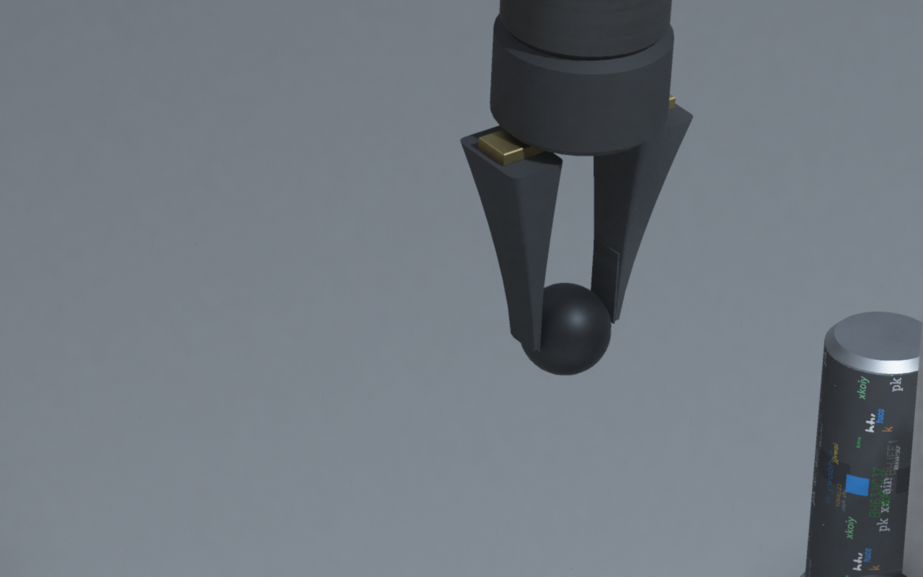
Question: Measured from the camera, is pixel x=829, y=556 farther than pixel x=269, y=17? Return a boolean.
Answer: false

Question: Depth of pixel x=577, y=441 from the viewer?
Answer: 11.6 ft

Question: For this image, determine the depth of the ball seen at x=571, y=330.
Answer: 5.4 ft

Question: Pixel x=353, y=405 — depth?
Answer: 11.8 ft

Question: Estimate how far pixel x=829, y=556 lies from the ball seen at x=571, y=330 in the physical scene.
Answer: 0.5 ft

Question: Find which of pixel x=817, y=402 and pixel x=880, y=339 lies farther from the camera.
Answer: pixel x=817, y=402

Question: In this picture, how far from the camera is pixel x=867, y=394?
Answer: 5.3 ft

